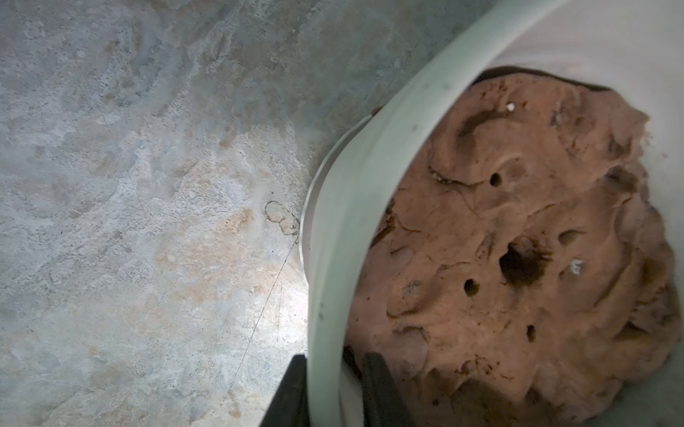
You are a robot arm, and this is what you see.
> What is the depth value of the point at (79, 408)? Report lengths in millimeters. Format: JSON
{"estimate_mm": 227}
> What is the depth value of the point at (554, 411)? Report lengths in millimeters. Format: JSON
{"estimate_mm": 132}
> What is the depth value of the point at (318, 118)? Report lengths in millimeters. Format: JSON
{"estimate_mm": 214}
